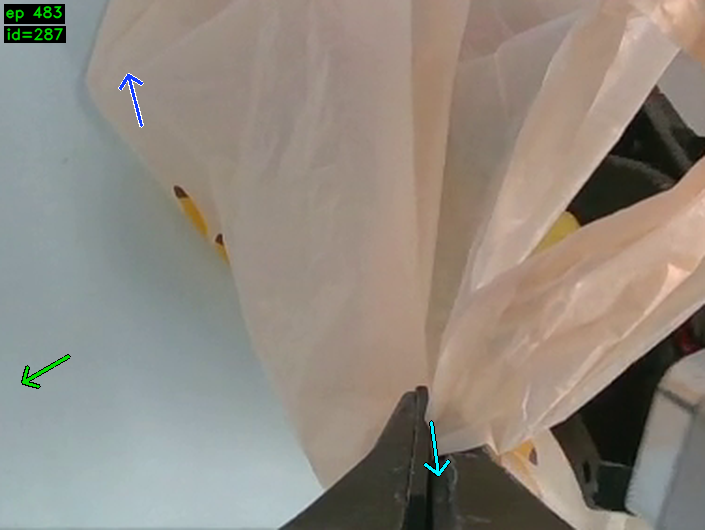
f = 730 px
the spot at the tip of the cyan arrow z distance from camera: 4 inches
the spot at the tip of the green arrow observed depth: 12 inches
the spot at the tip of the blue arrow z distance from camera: 13 inches
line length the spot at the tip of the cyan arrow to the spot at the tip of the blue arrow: 11 inches
